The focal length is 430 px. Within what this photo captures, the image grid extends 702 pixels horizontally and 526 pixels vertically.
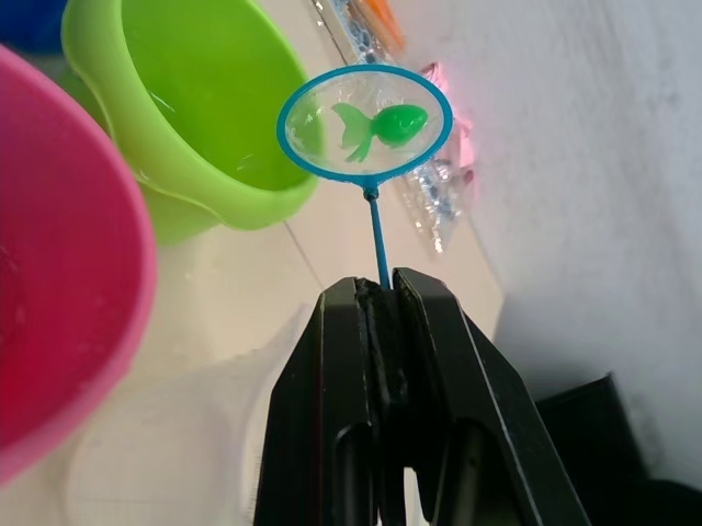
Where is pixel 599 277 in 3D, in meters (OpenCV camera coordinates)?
(0.413, 0.030, 0.707)

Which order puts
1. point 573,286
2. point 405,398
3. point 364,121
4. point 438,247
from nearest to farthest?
point 405,398 < point 364,121 < point 438,247 < point 573,286

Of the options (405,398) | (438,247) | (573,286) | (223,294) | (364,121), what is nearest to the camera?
(405,398)

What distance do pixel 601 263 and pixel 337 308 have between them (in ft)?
2.44

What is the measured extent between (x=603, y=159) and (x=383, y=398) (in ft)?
2.21

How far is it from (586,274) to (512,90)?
0.33m

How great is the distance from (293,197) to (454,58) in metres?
0.54

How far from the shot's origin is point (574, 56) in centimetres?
56.5

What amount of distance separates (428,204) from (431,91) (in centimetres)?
34.1

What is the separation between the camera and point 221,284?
25.5cm

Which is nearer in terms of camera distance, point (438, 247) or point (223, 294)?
point (223, 294)

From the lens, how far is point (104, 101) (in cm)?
13.9

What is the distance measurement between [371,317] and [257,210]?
0.12m

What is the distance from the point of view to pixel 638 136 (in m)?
0.58

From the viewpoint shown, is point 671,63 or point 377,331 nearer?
point 377,331

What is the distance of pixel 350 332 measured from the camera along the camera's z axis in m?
0.07

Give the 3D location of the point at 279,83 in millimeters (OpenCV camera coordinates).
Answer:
(-38, -93, 227)

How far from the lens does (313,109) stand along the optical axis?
0.625 feet

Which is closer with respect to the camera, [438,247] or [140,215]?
[140,215]

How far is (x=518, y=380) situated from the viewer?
0.06 m

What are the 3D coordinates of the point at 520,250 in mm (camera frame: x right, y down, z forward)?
(267, -15, 675)

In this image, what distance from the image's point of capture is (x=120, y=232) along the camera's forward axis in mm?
135

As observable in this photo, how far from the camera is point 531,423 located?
57 mm
